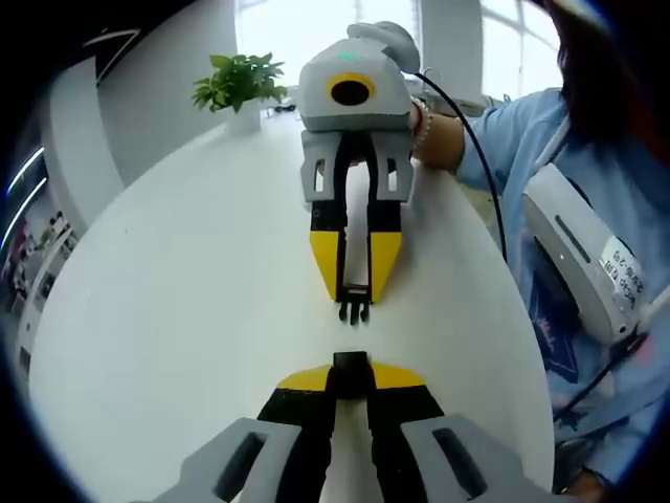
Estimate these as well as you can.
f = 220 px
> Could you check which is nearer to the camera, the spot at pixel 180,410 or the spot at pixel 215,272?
spot at pixel 180,410
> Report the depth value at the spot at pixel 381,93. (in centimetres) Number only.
11.6
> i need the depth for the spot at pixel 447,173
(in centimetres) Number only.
29.9
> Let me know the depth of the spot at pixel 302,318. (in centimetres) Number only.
15.2
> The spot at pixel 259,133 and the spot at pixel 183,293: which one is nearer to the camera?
spot at pixel 183,293
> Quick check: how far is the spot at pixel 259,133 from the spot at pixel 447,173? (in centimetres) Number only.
59.3
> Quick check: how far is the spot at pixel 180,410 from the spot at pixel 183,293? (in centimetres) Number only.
11.0
